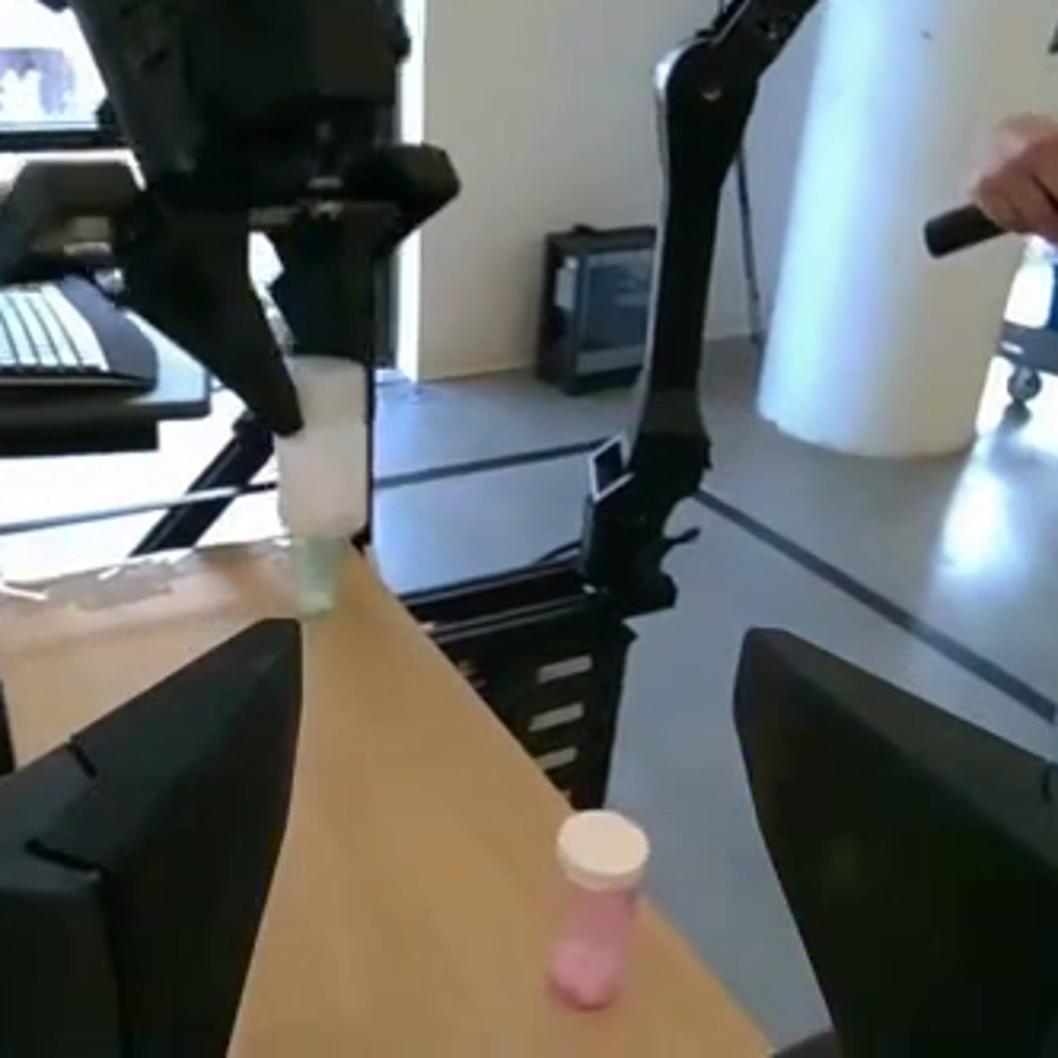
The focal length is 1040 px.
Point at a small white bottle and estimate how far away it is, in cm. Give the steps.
Location: (326, 454)
Opposite edges: (282, 485), (368, 485)
Apparent span = 368 - 282 = 86 px
Real span ~ 3.4 cm
Depth = focal length * real span / apparent span = 1040 * 3.4 / 86 = 41.1 cm
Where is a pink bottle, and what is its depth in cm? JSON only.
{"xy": [600, 846], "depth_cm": 30.9}
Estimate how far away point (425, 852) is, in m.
0.39
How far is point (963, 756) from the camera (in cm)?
7.4
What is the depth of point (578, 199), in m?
3.73
